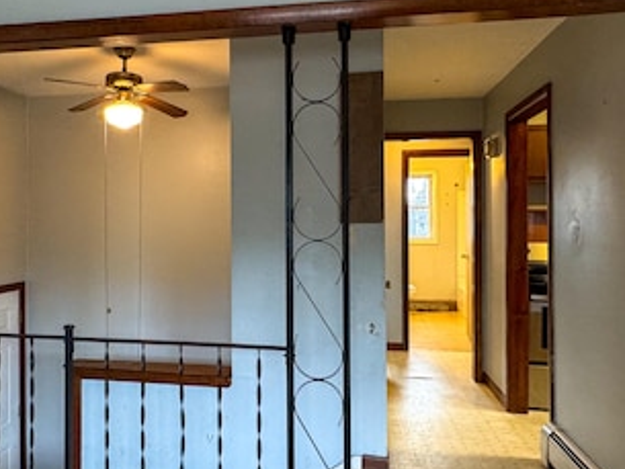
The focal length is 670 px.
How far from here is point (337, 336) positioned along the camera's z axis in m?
3.42

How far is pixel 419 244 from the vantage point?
988 centimetres

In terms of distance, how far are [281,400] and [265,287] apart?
609mm

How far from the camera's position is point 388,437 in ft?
13.0

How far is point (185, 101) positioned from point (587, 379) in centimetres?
334

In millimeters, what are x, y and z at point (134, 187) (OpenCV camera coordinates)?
(-1449, -381, 5274)

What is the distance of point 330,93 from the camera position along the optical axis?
11.0ft

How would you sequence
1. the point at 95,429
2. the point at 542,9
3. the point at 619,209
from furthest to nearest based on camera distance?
the point at 95,429 > the point at 619,209 > the point at 542,9

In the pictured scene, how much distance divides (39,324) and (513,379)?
11.7 ft

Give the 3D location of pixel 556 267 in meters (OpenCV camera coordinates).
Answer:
(1.21, 0.16, 3.78)

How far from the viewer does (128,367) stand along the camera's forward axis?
4076 millimetres

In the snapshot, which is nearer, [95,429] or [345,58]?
[345,58]

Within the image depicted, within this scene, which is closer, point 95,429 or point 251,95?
point 251,95

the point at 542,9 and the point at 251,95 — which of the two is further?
the point at 251,95

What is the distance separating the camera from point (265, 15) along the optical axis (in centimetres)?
221

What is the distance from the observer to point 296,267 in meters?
3.45

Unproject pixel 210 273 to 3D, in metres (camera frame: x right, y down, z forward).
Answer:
(-0.82, 0.30, 5.26)

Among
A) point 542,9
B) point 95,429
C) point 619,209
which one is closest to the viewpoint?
point 542,9

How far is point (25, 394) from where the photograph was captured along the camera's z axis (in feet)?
16.8

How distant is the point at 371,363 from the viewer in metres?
3.47

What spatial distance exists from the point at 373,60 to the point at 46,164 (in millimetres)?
3226

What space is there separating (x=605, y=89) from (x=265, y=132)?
1541 millimetres

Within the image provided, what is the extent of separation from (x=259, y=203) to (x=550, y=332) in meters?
1.71
